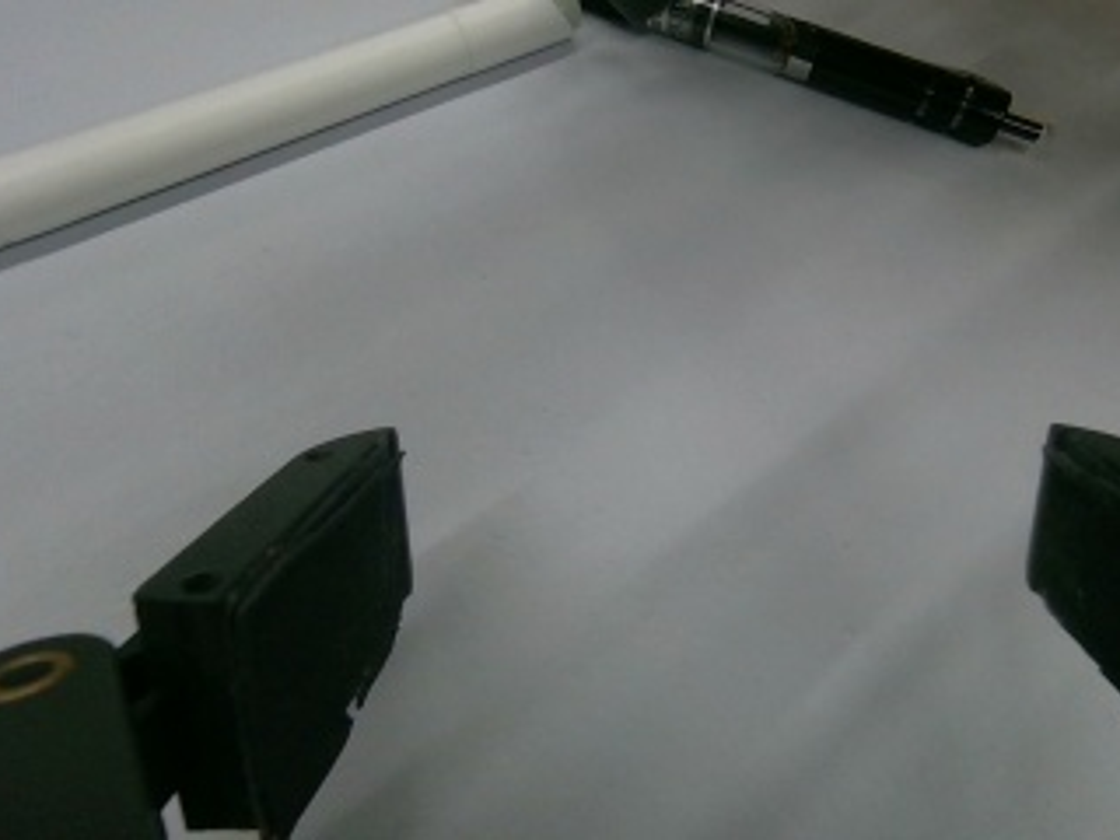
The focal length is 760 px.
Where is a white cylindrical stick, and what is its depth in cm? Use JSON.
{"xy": [15, 197], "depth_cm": 12.9}
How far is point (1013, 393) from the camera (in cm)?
14.3
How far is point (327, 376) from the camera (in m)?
0.131
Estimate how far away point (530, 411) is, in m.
0.132
